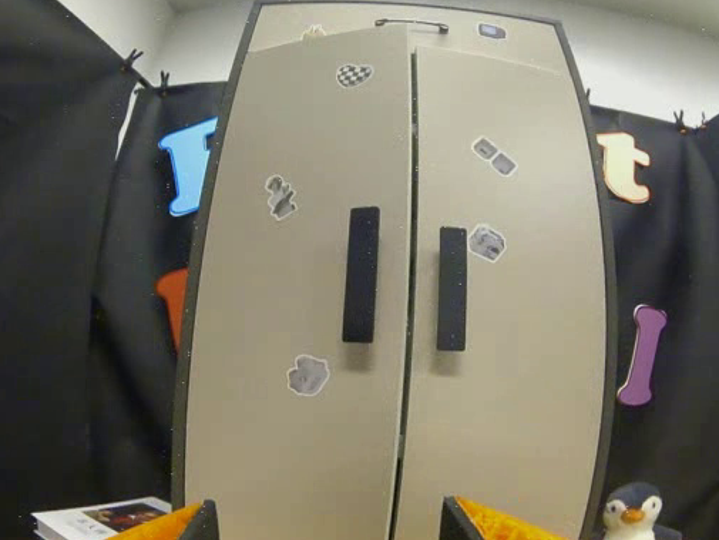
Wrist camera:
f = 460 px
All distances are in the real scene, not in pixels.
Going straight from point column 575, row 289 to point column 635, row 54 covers 161.9 cm.
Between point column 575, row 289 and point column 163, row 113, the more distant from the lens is point column 163, row 113.
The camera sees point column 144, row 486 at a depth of 92.3 cm.
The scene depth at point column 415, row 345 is 42.6 cm.
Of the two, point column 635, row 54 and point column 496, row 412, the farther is point column 635, row 54.
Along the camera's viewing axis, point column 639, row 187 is 99.2 cm out.
